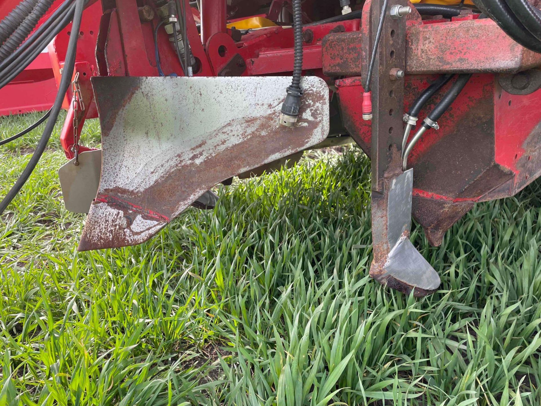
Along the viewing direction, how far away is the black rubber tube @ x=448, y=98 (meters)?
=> 1.17m
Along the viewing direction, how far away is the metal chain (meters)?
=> 1.37m
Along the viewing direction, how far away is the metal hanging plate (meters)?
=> 1.48m
